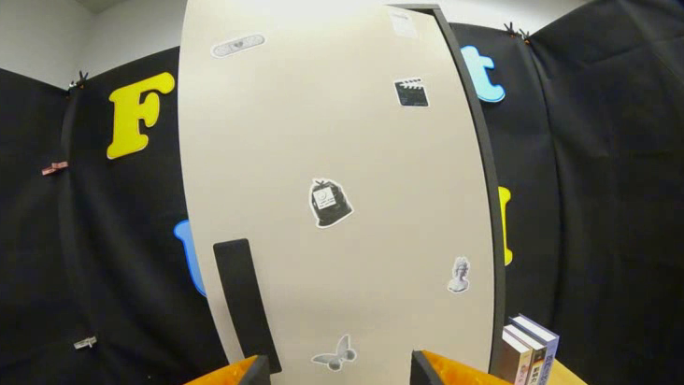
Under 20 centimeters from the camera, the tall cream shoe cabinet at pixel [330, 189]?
No.
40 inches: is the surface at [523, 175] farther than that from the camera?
No.
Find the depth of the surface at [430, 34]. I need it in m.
0.335 meters.
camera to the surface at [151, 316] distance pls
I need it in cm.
68.8 centimeters.
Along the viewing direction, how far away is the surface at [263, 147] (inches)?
10.1 inches.
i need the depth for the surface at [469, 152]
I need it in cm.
33.3 centimeters.
